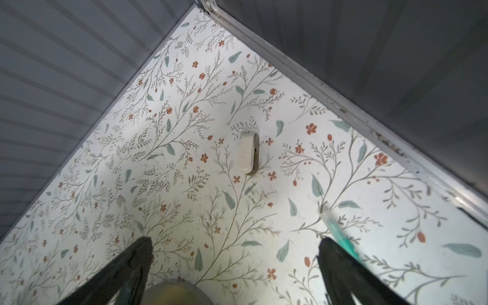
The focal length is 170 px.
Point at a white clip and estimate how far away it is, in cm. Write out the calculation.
Position in the image: (248, 153)
Opposite edges: (248, 175), (249, 132)
Apparent span = sqrt((249 - 248)^2 + (175 - 132)^2) = 43 px
Physical span ≈ 6.6 cm
Depth = focal length * physical span / apparent span = 170 * 6.6 / 43 = 26.1 cm
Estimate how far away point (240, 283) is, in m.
0.267
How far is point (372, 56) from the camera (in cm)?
20.6
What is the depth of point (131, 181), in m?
0.401
